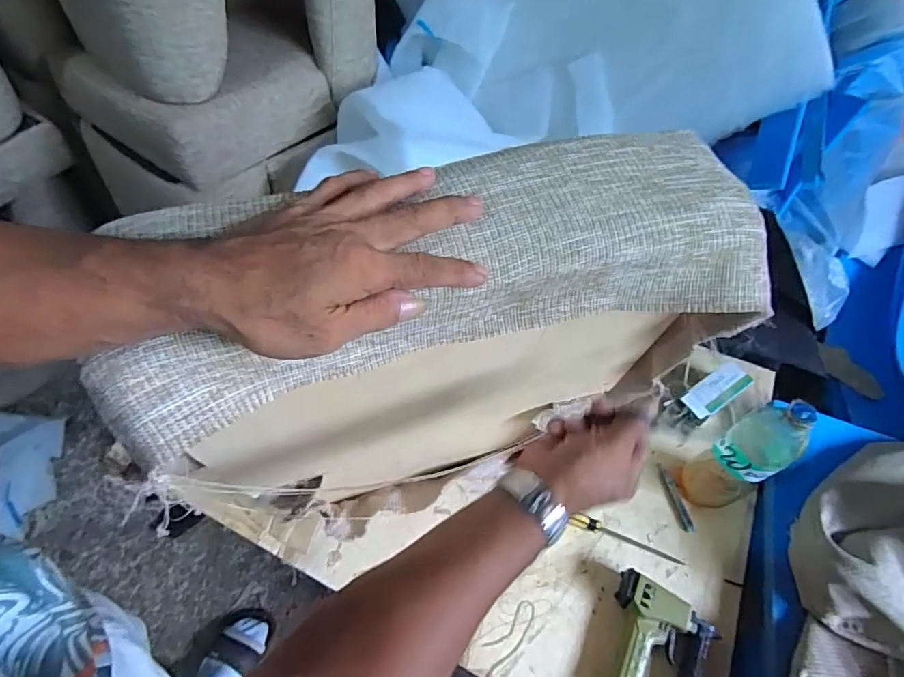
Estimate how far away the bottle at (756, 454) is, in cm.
70.0
